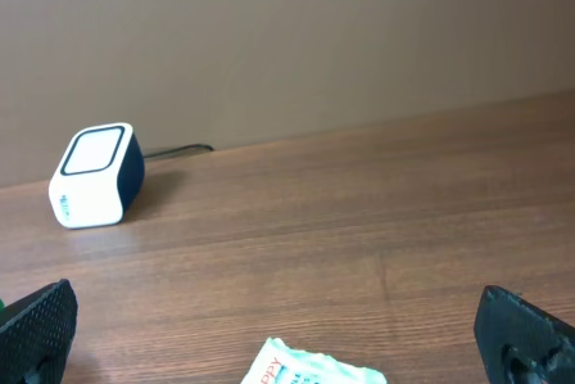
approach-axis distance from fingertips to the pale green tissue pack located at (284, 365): 105 mm
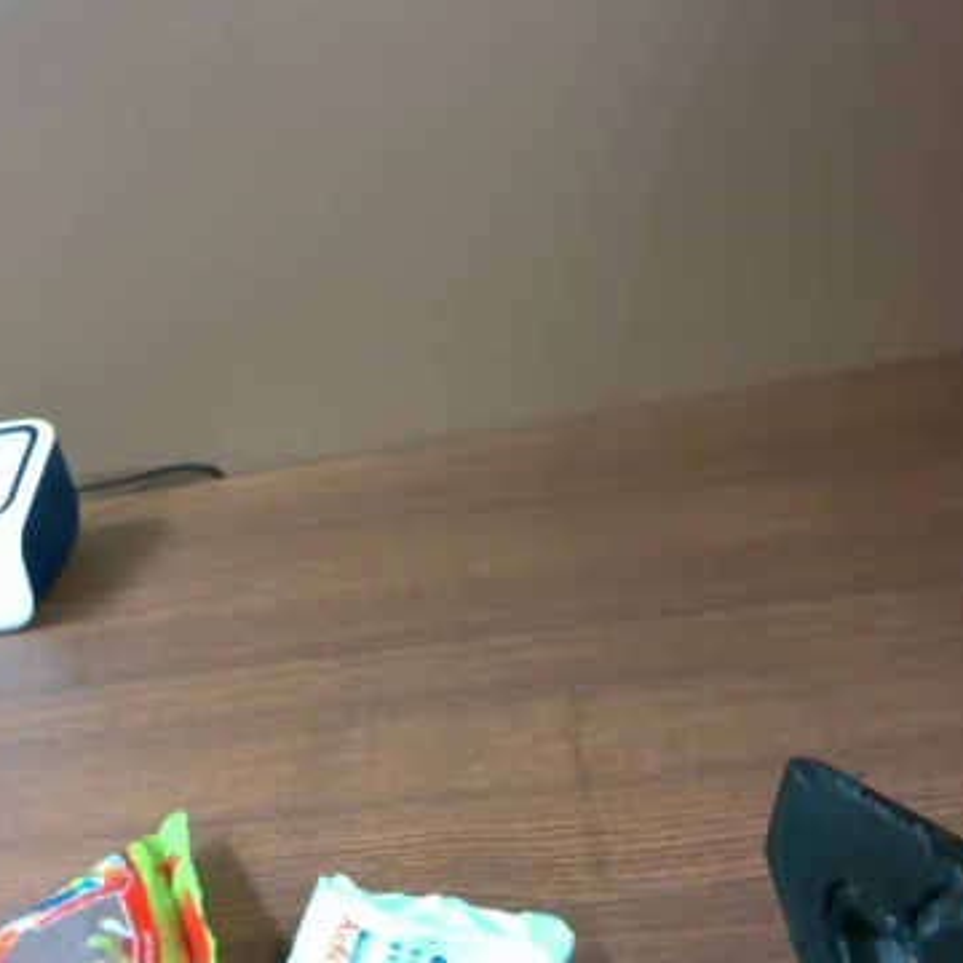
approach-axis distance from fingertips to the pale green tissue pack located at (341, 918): 108 mm
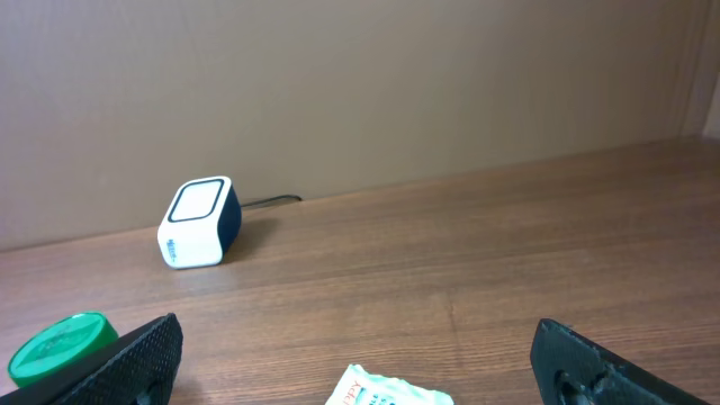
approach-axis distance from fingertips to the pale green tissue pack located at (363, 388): 105 mm
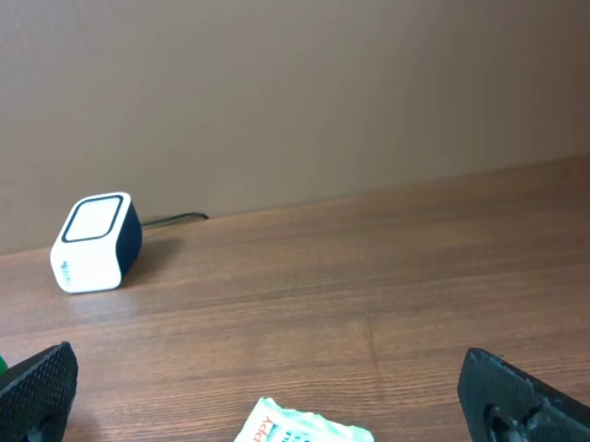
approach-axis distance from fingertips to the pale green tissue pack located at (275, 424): 105 mm
